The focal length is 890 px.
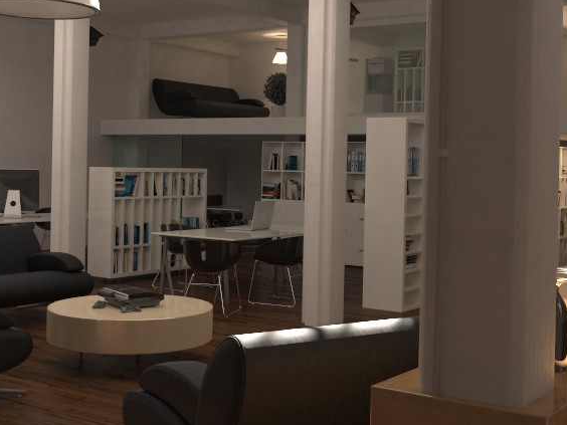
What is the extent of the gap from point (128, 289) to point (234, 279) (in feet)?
21.8

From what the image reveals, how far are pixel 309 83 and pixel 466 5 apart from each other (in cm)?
803

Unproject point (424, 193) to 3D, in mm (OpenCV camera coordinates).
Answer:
(532, -73, 3348)

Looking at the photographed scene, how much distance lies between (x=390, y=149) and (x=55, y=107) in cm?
526

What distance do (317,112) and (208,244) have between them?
7.41 feet

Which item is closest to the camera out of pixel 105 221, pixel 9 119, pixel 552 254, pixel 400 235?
pixel 552 254

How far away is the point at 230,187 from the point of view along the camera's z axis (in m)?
25.1

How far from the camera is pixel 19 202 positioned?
52.6 feet

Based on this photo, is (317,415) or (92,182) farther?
(92,182)

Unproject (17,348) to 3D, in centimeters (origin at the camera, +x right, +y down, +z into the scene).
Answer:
(-221, 112, 750)

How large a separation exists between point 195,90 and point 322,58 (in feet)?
40.5

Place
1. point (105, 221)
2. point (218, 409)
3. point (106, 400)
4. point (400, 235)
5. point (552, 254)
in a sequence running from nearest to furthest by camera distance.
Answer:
1. point (552, 254)
2. point (218, 409)
3. point (106, 400)
4. point (400, 235)
5. point (105, 221)

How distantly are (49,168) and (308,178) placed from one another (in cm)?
1041

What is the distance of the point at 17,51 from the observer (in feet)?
62.5

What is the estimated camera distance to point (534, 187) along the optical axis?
3.18m

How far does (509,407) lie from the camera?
316cm

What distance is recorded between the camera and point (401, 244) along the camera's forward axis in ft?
40.6

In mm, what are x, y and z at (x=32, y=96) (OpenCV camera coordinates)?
(-5478, -2530, 19461)

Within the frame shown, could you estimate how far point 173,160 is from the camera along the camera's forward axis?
20358 mm

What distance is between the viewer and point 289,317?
11763 mm

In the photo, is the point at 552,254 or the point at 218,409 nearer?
the point at 552,254

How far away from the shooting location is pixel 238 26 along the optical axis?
19777 mm

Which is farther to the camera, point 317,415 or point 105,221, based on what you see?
point 105,221
